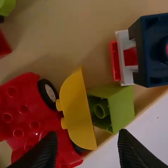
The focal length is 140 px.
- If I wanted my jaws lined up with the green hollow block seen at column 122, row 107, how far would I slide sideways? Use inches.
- 1.1 in to the right
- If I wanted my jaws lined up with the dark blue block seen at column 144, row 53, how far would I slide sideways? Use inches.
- 1.0 in to the right
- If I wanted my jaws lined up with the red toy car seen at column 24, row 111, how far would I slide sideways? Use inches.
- 2.0 in to the left
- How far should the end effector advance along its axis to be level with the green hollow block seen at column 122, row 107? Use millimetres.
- Around 24 mm
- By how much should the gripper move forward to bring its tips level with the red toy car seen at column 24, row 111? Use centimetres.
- Around 2.0 cm
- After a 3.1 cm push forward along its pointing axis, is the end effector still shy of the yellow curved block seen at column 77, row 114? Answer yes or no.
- No
